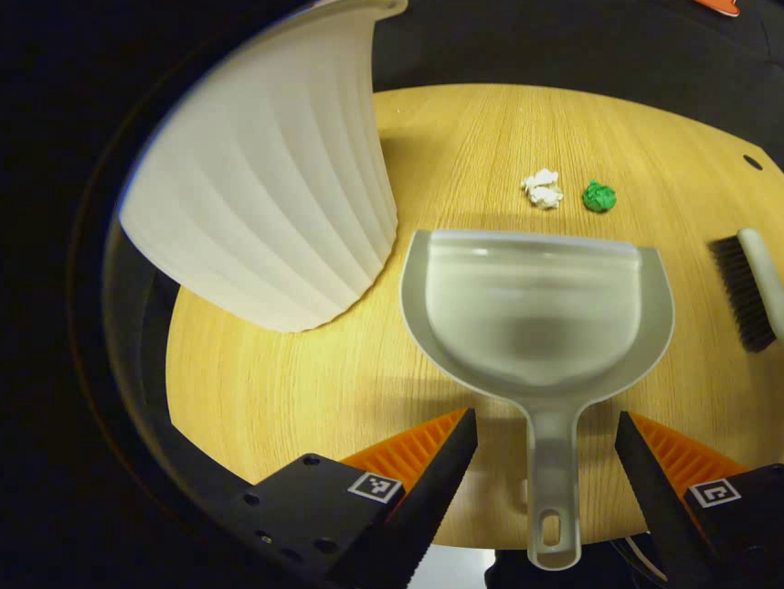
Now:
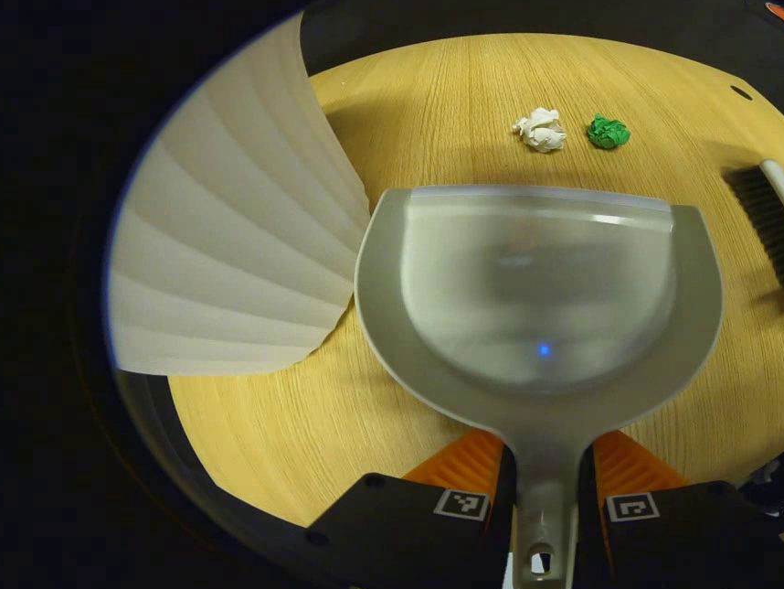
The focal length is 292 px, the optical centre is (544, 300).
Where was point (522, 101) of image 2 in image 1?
[536, 159]
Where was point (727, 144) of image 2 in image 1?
[717, 215]
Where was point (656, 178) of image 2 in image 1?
[634, 240]
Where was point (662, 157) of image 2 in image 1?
[646, 222]
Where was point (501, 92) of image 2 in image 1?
[523, 151]
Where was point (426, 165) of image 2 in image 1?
[448, 204]
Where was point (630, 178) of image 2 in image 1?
[610, 238]
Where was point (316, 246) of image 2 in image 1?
[351, 245]
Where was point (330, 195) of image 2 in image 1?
[370, 212]
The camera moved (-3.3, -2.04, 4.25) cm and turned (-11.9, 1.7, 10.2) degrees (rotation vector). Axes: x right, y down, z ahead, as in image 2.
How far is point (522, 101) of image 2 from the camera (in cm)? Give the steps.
In image 1: (536, 159)
Lens distortion: too large to triangulate
Depth by eye ≈ 22.8 cm
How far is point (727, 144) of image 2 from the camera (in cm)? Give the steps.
In image 1: (717, 215)
Lens distortion: too large to triangulate
Depth by eye ≈ 26.2 cm
